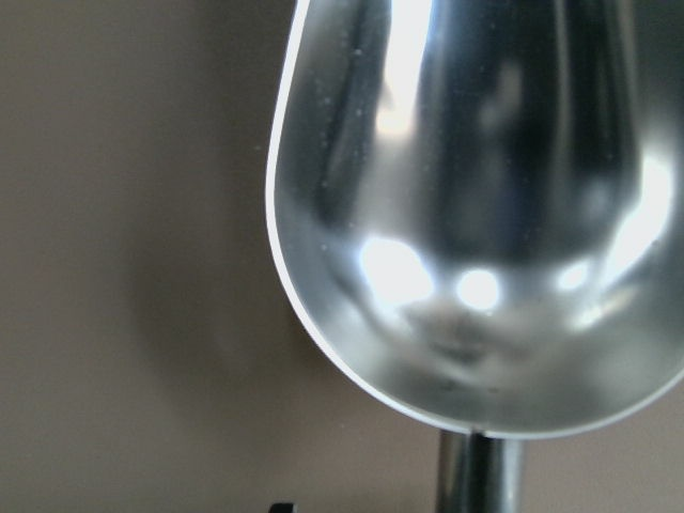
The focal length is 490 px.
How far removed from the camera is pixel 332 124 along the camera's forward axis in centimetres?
13.6

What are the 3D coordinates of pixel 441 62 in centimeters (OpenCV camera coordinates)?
(2.7, -5.2, 13.5)

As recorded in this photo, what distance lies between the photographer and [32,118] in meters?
0.14

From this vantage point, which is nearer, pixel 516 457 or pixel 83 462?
pixel 516 457

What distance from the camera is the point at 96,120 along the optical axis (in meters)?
0.14

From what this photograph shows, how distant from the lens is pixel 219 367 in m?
0.15

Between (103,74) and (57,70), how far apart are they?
13 millimetres

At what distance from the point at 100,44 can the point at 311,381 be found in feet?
0.37

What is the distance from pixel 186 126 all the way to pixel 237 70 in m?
0.02

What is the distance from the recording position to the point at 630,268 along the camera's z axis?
0.14 metres

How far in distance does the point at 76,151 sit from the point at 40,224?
0.03 metres

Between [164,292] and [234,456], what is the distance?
2.29 inches

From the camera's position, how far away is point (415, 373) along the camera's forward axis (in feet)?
0.43

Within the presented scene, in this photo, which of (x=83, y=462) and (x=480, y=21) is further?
(x=83, y=462)

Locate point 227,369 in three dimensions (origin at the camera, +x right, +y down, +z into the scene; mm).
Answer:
(-36, 35, 153)

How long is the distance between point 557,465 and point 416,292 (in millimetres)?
73

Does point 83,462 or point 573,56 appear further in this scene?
point 83,462

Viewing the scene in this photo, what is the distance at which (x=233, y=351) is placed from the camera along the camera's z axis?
15.2cm

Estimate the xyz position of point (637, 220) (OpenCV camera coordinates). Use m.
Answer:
(0.082, -0.010, 0.137)

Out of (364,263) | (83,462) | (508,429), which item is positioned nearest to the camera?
(508,429)

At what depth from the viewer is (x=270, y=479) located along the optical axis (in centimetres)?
16.0

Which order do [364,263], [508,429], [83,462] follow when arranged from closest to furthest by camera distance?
[508,429] < [364,263] < [83,462]

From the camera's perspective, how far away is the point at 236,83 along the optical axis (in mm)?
136
